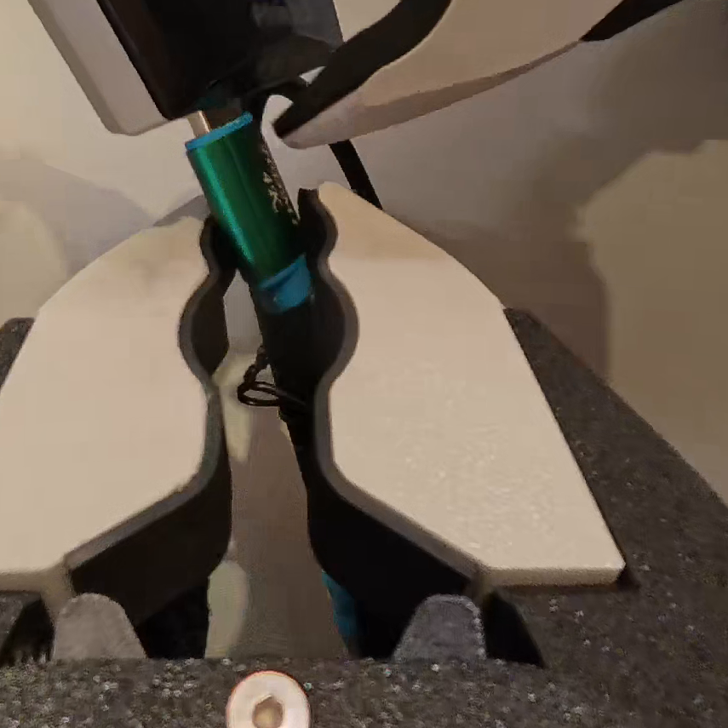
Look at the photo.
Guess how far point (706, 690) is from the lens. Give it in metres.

It's roughly 0.064 m from the lens.

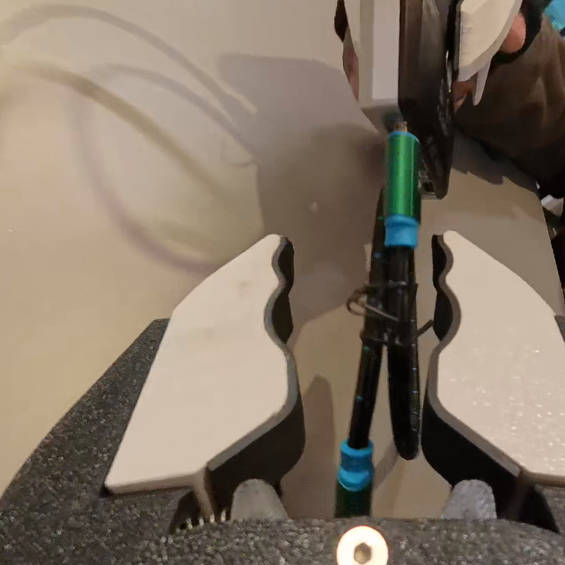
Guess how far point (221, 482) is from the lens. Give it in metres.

It's roughly 0.068 m from the lens.

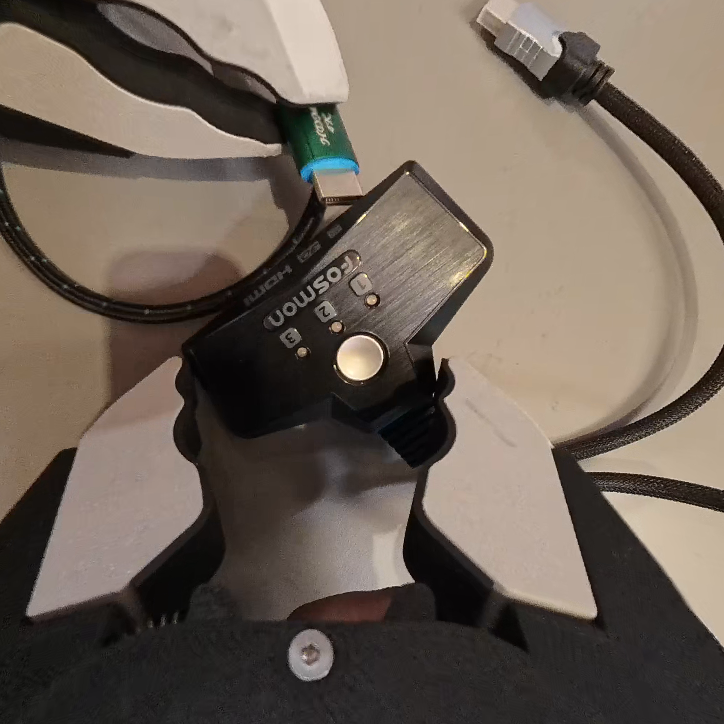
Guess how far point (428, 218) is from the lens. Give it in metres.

It's roughly 0.116 m from the lens.

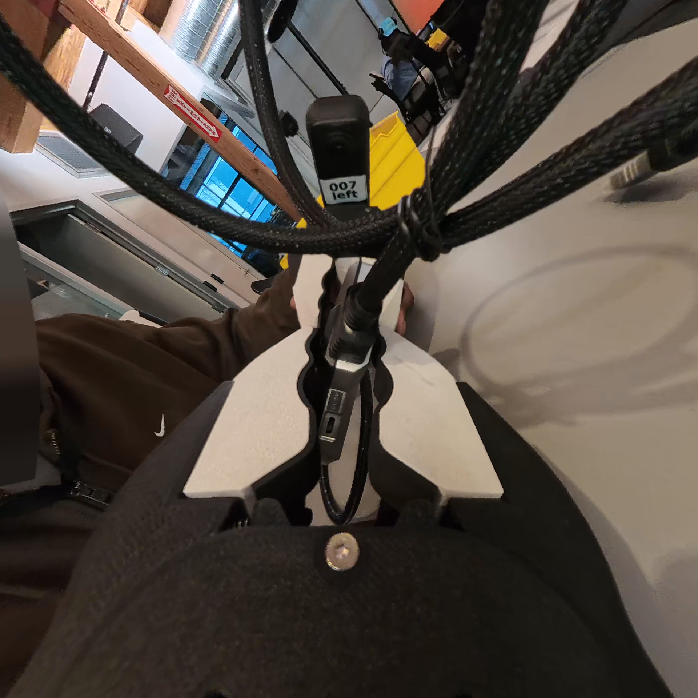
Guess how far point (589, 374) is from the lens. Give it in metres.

It's roughly 0.139 m from the lens.

